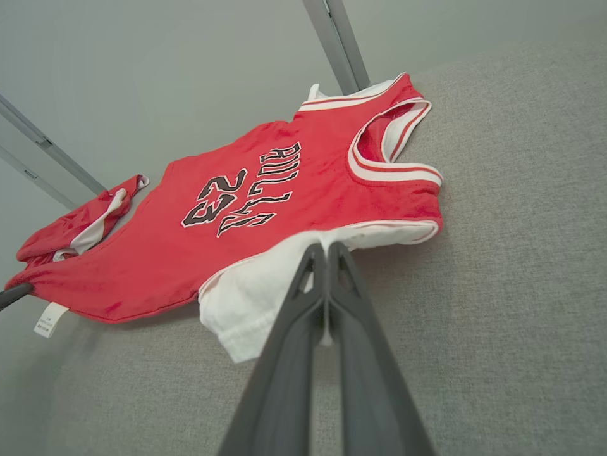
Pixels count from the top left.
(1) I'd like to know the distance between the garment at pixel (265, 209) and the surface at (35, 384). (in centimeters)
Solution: 32.6 centimeters.
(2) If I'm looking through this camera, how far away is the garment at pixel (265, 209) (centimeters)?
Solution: 30.5 centimeters.
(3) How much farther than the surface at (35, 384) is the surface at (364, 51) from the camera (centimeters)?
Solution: 32.3 centimeters.
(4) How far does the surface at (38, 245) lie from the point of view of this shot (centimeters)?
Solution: 46.6 centimeters.
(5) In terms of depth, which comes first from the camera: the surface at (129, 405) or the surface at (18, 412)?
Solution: The surface at (129, 405).
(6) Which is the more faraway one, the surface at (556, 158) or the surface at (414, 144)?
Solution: The surface at (414, 144).
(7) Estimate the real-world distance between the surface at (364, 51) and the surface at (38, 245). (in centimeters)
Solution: 69.7 centimeters.
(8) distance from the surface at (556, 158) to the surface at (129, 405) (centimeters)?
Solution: 37.0 centimeters.
